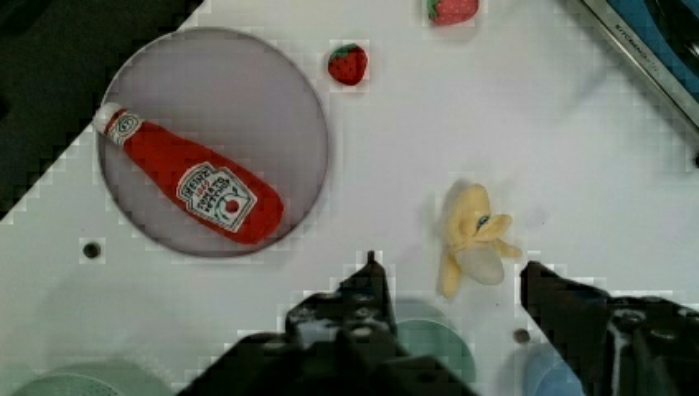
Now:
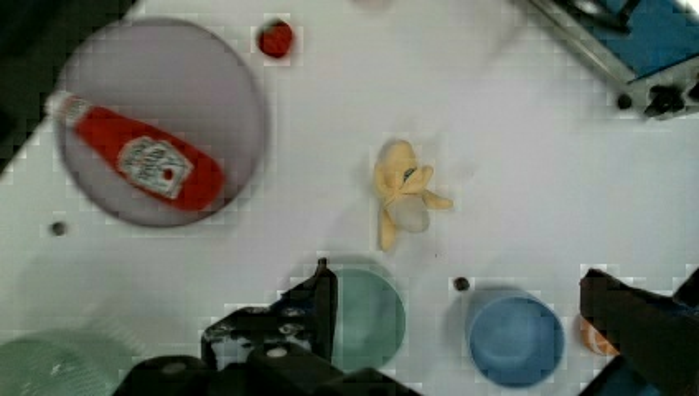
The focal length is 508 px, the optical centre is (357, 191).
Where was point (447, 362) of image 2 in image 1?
hidden
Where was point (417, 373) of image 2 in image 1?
hidden
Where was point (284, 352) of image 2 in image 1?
on the gripper
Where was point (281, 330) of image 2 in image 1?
on the gripper
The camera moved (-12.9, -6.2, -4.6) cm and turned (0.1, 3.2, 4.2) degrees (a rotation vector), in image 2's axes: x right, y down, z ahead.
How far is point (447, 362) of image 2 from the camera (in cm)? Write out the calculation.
Same point in image 1: hidden, so can't triangulate
Depth ≈ 60.8 cm
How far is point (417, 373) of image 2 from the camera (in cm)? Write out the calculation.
Same point in image 1: hidden, so can't triangulate
Depth ≈ 60.7 cm
